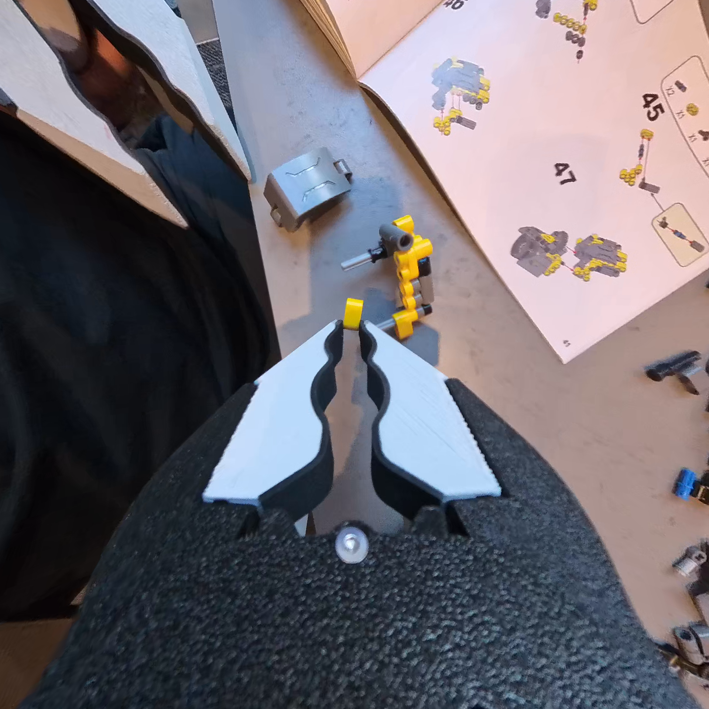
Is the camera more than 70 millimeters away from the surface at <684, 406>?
yep

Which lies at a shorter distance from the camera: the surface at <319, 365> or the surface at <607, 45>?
The surface at <319, 365> is closest.

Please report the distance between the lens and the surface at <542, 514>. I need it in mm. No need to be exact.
Depth: 60 millimeters.

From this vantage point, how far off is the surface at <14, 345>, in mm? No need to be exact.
Maybe 129 millimeters.

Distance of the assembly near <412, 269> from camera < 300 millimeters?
yep

